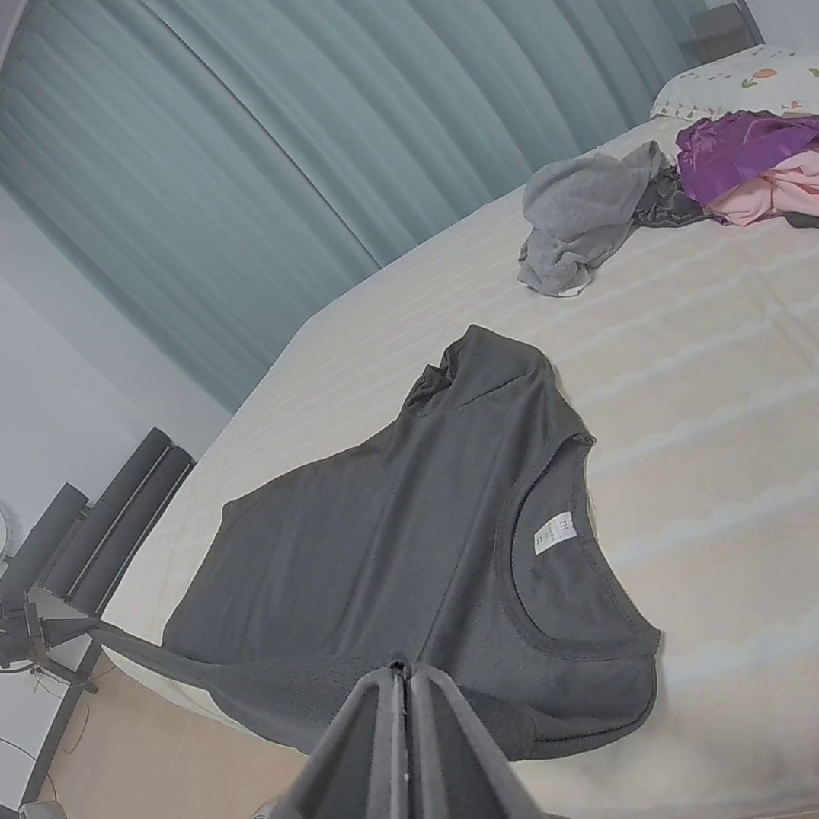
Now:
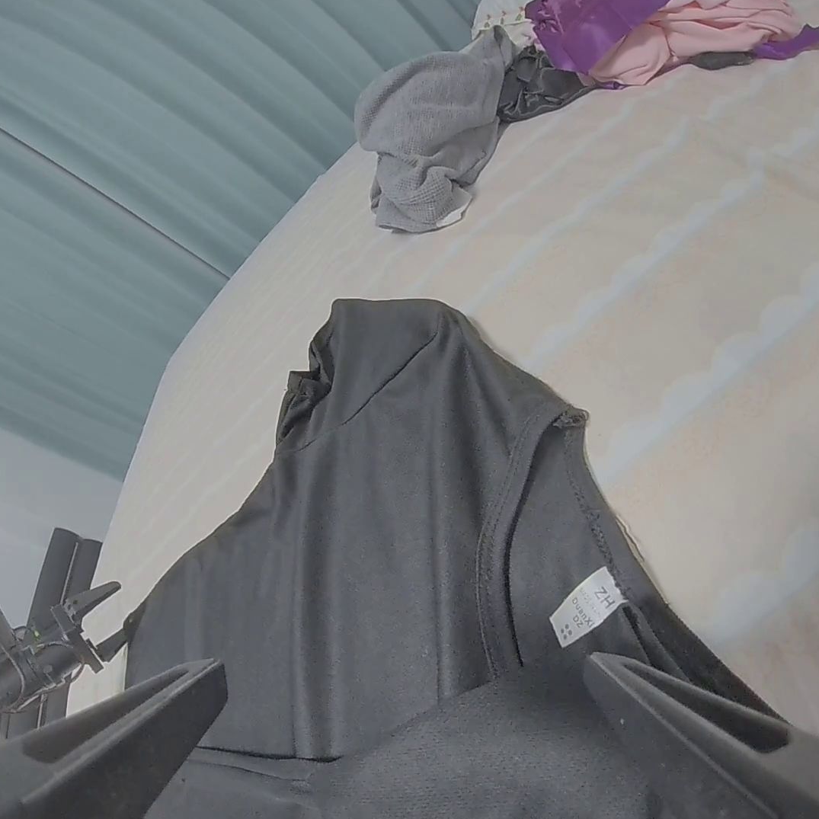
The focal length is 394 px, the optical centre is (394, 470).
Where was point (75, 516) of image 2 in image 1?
[175, 424]
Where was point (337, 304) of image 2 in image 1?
[472, 328]
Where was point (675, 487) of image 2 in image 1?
[623, 487]
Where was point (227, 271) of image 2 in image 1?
[380, 260]
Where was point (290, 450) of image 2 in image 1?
[410, 416]
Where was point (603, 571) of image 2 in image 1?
[567, 513]
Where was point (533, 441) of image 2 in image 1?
[559, 443]
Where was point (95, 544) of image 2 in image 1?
[184, 453]
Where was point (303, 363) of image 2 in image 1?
[436, 361]
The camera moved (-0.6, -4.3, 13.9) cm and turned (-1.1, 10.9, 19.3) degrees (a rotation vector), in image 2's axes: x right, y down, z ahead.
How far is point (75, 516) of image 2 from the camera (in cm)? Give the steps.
In image 1: (175, 424)
Lens distortion: too large to triangulate
Estimated depth ~ 200.8 cm
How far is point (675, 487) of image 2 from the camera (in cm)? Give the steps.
In image 1: (623, 487)
Lens distortion: too large to triangulate
Estimated depth ~ 13.1 cm
